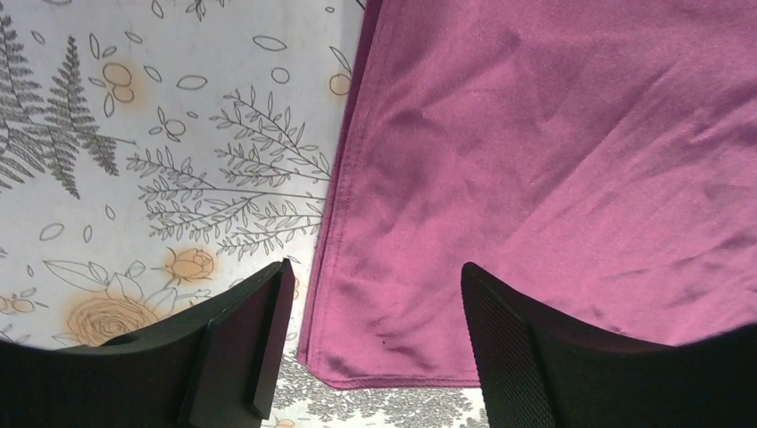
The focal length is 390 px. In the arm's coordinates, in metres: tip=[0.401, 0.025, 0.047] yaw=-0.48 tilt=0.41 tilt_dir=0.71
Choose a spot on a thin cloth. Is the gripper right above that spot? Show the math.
Thin cloth: pixel (547, 160)
Going straight down, the gripper lands at: (364, 225)
Offset right in the image: about 0.085 m
Offset up in the image: about 0.027 m
Image right, in the arm's axes = (cos(yaw), sin(yaw)) = (cos(-0.48), sin(-0.48)) = (0.887, -0.462)
Image up, in the arm's axes = (-sin(yaw), cos(yaw)) = (0.462, 0.887)
Move = offset right * image right + offset up * image up = 0.085 * (0.887, -0.462) + 0.027 * (0.462, 0.887) = (0.088, -0.015) m
Goal = tip + move = (0.401, 0.025) + (0.088, -0.015) = (0.489, 0.010) m
Distance to move = sqrt(0.088^2 + (-0.015)^2) = 0.089 m
Lined up (within 0.02 m)? 0.089 >= 0.02, so no
